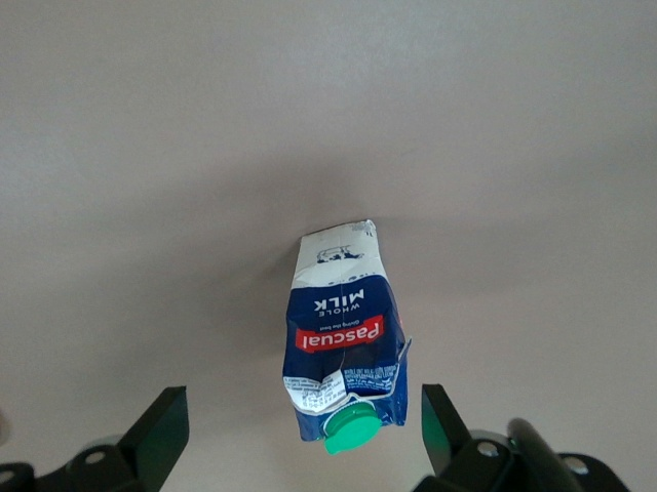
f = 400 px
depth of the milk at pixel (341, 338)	9.7 inches
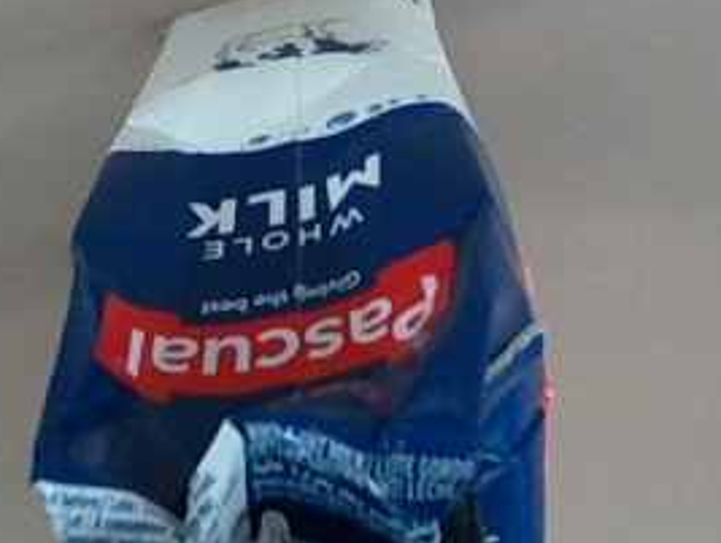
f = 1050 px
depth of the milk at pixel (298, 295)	6.2 inches
